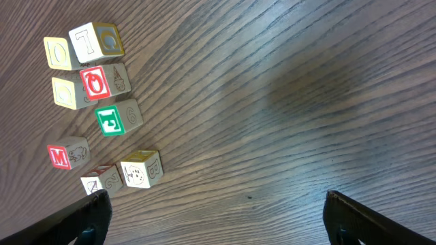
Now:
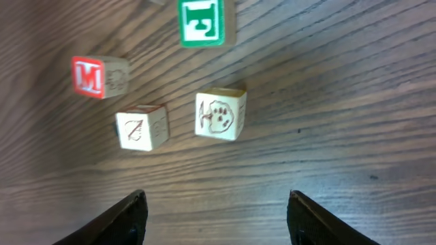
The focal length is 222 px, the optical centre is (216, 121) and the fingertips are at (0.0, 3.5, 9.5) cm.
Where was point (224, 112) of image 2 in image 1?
[138, 172]
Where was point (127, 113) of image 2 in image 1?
[86, 177]
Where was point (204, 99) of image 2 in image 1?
[125, 165]
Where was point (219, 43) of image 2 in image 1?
[122, 133]
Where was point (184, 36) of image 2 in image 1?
[103, 130]
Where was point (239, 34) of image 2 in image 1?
[144, 116]
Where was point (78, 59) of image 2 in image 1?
[50, 147]
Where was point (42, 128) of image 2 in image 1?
[44, 186]
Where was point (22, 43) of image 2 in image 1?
[20, 132]
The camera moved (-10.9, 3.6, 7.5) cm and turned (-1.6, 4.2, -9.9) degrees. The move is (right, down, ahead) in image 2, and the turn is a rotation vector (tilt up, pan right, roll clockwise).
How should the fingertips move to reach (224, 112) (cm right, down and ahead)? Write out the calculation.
In image 1: (138, 172)
Lens distortion: small
Without the rotation = (138, 172) rotated by (1.6, -4.2, 9.9) degrees = (112, 151)
Disparity in x = 112 - 224 = -112 px
Pixels from centre = 112 - 216 = -104 px
Depth = (focal length · move right - pixels from centre · move ahead) / disparity = (222 · (-10.9) - (-104) · 7.5) / (-112) = (-2419.8 - (-780)) / (-112) = -1639.8 / (-112) = 14.6 cm
Right of the camera = (x - centre x) · depth / focal length = (224 - 216) · 14.6 / 222 = 0.5 cm
Down from the camera = (y - centre y) · depth / focal length = (112 - 121) · 14.6 / 222 = -0.6 cm
From the fingertips = (right, down, depth) - fingertips = (0.5, -0.6, 14.6) - (0.0, 3.5, 9.5) = (0.5, -4.1, 5.1) cm
Between the fingers? no
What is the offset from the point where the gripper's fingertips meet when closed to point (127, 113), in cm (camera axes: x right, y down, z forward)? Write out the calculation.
In image 1: (86, 177)
Lens distortion: small
Without the rotation = (86, 177) rotated by (1.6, -4.2, 9.9) degrees = (56, 147)
Disparity in x = 56 - 127 = -71 px
Pixels from centre = 56 - 216 = -160 px
Depth = (focal length · move right - pixels from centre · move ahead) / disparity = (222 · (-10.9) - (-160) · 7.5) / (-71) = (-2419.8 - (-1200)) / (-71) = -1219.8 / (-71) = 17.2 cm
Right of the camera = (x - centre x) · depth / focal length = (127 - 216) · 17.2 / 222 = -6.9 cm
Down from the camera = (y - centre y) · depth / focal length = (113 - 121) · 17.2 / 222 = -0.6 cm
From the fingertips = (right, down, depth) - fingertips = (-6.9, -0.6, 17.2) - (0.0, 3.5, 9.5) = (-6.9, -4.1, 7.7) cm
Between the fingers? no
